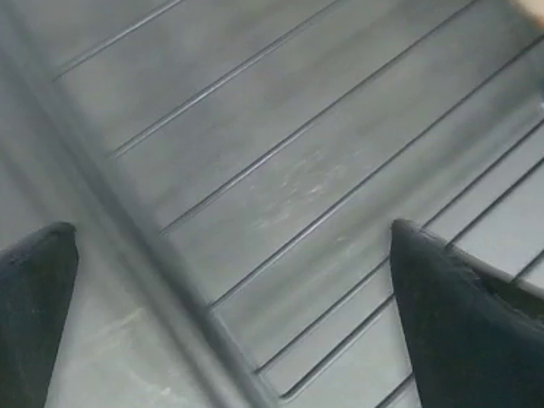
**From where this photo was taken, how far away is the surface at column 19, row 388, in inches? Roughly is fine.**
4

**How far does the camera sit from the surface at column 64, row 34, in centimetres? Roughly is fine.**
18

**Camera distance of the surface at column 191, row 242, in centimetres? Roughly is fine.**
21

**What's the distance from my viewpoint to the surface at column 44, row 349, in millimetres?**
122

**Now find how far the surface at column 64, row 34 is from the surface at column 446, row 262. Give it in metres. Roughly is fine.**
0.14

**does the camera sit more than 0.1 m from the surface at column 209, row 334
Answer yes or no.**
Yes.

